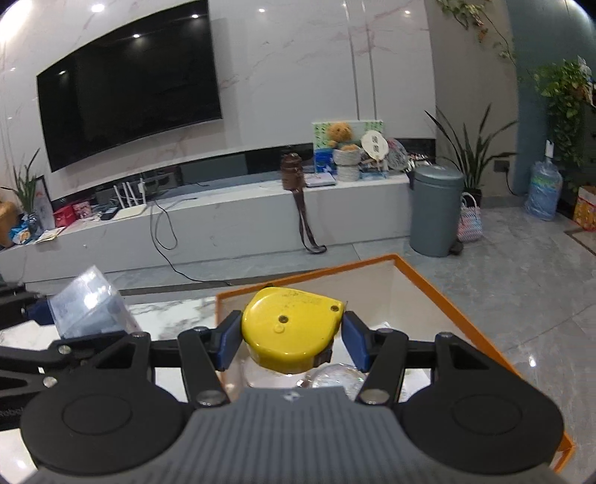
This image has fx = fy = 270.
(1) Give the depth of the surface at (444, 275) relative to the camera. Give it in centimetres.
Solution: about 109.2 centimetres
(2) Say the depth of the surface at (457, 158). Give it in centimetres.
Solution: about 134.2 centimetres
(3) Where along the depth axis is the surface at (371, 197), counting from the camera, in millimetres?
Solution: about 1311 millimetres
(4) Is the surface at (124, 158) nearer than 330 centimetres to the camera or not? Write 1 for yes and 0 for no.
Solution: 1
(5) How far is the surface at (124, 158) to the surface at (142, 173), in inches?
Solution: about 6.2 inches
